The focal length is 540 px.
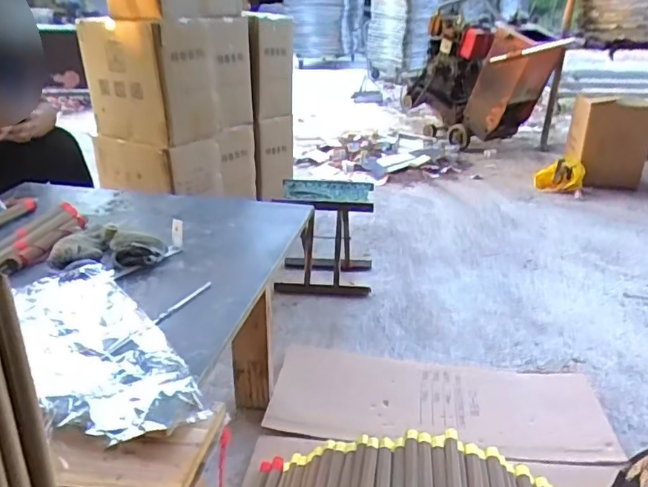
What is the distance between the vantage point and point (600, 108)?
2521 mm

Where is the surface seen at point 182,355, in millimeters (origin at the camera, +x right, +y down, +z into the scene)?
(-166, 132, 632)

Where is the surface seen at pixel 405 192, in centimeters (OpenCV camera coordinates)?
(38.4, -24.0, 255.0)

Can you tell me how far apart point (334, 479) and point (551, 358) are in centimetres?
73.5

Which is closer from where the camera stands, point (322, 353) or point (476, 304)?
point (322, 353)

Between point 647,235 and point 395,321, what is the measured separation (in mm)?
1189

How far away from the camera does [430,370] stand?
1309 millimetres

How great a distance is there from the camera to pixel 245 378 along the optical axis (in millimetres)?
1189

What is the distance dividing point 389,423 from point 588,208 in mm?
1682

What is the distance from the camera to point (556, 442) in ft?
3.576

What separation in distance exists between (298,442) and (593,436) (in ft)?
1.978

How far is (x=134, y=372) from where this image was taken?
1.969ft

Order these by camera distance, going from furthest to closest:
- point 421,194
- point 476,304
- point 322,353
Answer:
1. point 421,194
2. point 476,304
3. point 322,353

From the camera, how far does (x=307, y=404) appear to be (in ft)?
3.793

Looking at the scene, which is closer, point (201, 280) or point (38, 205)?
point (201, 280)

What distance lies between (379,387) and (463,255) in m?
0.845

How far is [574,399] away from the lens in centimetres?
122.5

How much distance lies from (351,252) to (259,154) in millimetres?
689

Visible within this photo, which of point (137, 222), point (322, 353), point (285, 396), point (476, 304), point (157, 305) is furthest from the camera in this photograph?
point (476, 304)

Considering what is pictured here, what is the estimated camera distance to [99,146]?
2.106m

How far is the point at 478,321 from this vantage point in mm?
1534

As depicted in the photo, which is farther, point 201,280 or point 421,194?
point 421,194

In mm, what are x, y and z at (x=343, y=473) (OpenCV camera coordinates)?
(33, 386, 907)
